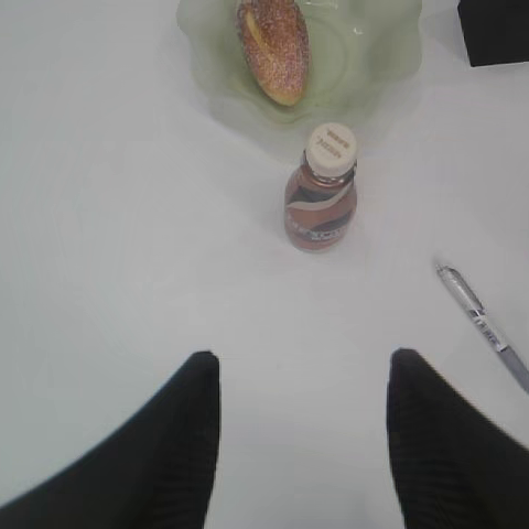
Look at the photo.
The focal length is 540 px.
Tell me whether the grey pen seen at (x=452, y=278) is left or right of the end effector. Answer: Going by the photo, right.
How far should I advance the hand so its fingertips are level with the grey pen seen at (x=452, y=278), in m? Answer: 0.334m along the approach axis.
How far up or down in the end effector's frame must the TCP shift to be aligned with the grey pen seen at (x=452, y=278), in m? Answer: Move the gripper 0.123m down.
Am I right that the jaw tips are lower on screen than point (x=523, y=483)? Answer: No.
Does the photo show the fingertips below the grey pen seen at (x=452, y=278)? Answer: Yes.
